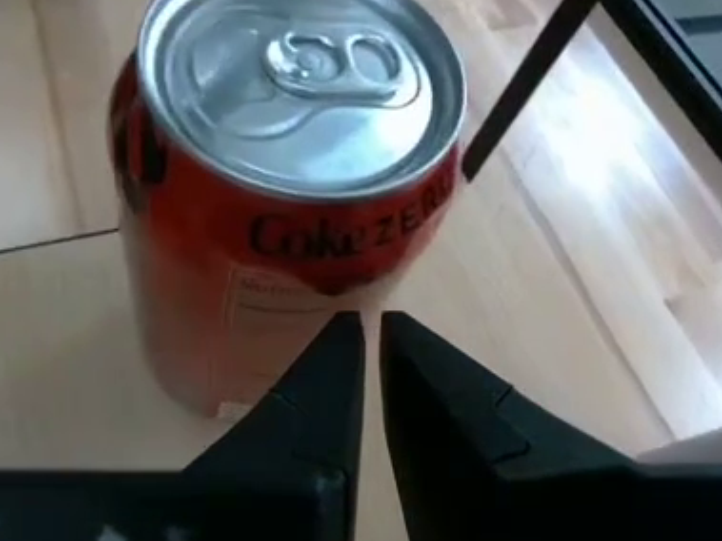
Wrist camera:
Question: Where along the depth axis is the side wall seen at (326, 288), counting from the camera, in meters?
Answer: 0.113 meters

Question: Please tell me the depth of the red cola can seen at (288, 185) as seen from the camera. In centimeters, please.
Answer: 9.5 centimeters

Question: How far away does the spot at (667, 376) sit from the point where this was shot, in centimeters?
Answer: 29.3 centimeters

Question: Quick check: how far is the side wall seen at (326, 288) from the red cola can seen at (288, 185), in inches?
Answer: 1.0 inches

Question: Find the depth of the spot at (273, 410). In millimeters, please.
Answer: 70 millimeters

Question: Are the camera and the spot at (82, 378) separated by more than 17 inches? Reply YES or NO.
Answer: NO

